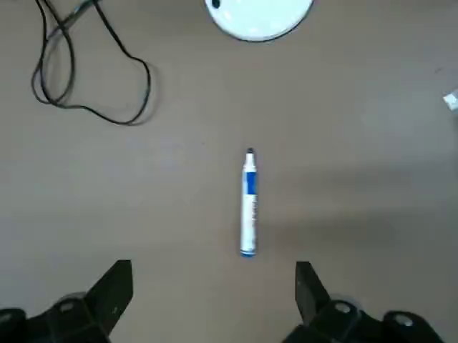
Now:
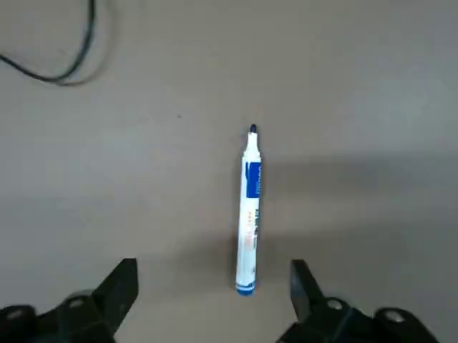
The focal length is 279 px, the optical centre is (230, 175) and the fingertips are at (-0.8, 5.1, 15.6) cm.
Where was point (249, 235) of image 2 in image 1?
[249, 218]
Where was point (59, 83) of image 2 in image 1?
[128, 124]
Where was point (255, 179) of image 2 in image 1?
[251, 183]
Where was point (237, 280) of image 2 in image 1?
[242, 247]
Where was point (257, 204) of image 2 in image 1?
[255, 198]
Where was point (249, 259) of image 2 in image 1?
[250, 234]
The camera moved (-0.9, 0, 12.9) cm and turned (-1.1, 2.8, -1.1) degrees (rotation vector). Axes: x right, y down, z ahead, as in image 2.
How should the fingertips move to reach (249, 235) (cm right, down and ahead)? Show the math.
Same point in image 1: (249, 218)
Lens distortion: small
Corrected for the turn = (249, 218) rotated by (1.1, -2.8, 1.1) degrees = (235, 213)
Shift in y = 213 - 235 = -22 px
Pixels from centre = 213 - 175 = 38 px
Depth = (focal length * move down - pixels from centre * move ahead) / shift = (279 * 0 - 38 * 12.9) / (-22) = (0 - 490.2) / (-22) = -490.2 / (-22) = 22.3 cm
Right of the camera = (x - centre x) * depth / focal length = (249 - 230) * 22.3 / 279 = 1.5 cm
Down from the camera = (y - centre y) * depth / focal length = (235 - 175) * 22.3 / 279 = 4.8 cm
Offset = (right, down, depth) - fingertips = (1.5, 4.8, 22.3) - (-0.8, 5.1, 15.6) = (2.3, -0.3, 6.7) cm
Would closing now pinch that exact spot? no
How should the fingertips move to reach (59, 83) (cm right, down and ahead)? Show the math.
Same point in image 1: (128, 124)
Lens distortion: small
Corrected for the turn = (128, 124) rotated by (1.1, -2.8, 1.1) degrees = (113, 115)
Shift in x = 113 - 59 = 54 px
Pixels from centre = 113 - 230 = -117 px
Depth = (focal length * move right - pixels from centre * move ahead) / shift = (279 * (-0.9) - (-117) * 12.9) / 54 = (-251.1 - (-1509.3)) / 54 = 1258.2 / 54 = 23.3 cm
Right of the camera ~ -14.4 cm
Down from the camera ~ -7.8 cm
Offset = (right, down, depth) - fingertips = (-14.4, -7.8, 23.3) - (-0.8, 5.1, 15.6) = (-13.6, -12.9, 7.7) cm
Would closing now pinch that exact spot? no
